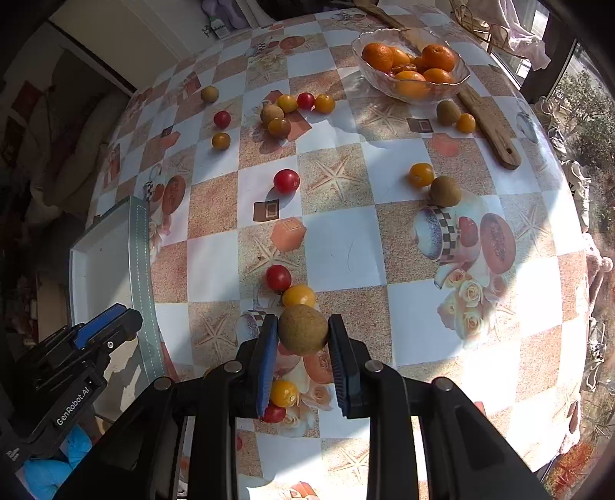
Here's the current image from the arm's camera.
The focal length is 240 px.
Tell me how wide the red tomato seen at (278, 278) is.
2.1 cm
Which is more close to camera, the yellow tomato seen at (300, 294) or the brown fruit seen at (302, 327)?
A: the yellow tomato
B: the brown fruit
B
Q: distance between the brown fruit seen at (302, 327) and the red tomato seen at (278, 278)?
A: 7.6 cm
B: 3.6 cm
A
